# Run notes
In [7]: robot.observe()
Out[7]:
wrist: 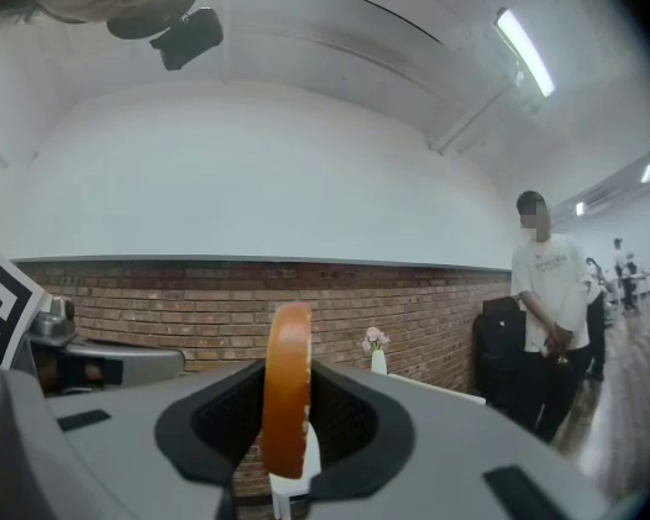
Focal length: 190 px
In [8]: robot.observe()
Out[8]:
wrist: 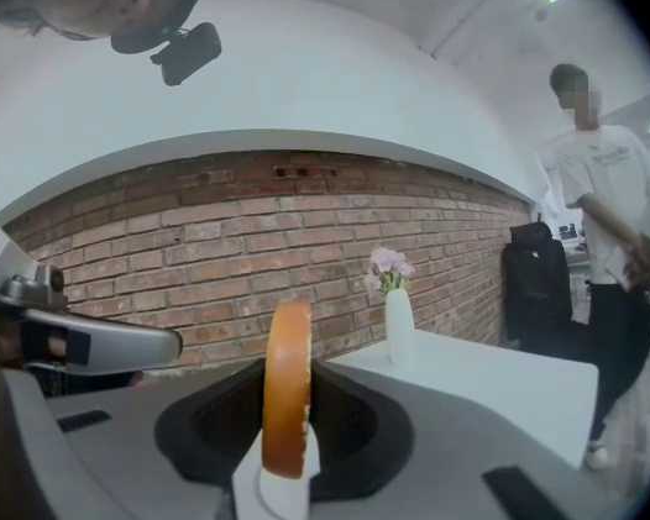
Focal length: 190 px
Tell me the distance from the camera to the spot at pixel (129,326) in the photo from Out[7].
The spot at pixel (129,326) in the photo from Out[7] sits about 570 mm away.
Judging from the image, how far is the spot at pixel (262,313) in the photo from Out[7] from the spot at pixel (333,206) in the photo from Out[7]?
About 686 mm apart.
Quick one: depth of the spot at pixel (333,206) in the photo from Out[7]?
That's 1040 mm.
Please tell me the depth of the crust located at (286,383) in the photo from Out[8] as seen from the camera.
Somewhere near 78 mm.
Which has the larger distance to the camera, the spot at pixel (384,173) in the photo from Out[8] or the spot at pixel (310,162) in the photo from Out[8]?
The spot at pixel (384,173) in the photo from Out[8] is further away.
